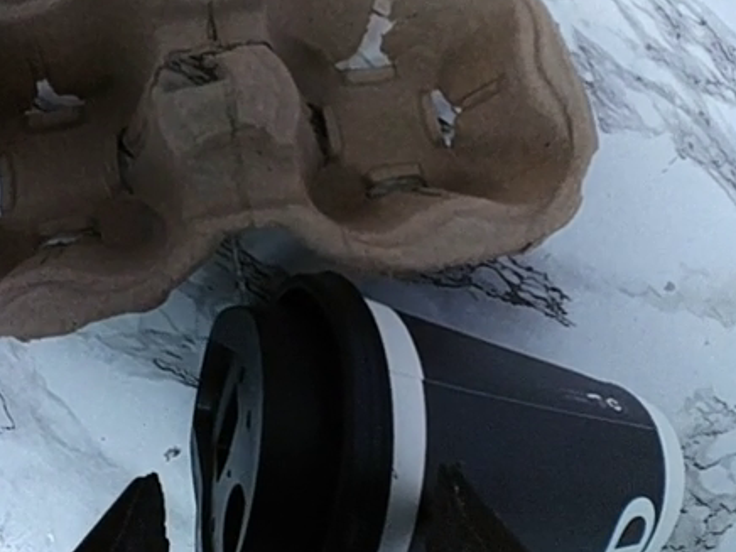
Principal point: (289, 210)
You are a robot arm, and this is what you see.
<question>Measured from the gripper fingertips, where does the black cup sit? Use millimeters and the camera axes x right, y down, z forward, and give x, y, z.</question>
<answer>(7, -18, 5)</answer>
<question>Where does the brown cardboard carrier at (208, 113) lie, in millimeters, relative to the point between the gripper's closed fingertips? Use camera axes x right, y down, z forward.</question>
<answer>(-21, -75, 48)</answer>
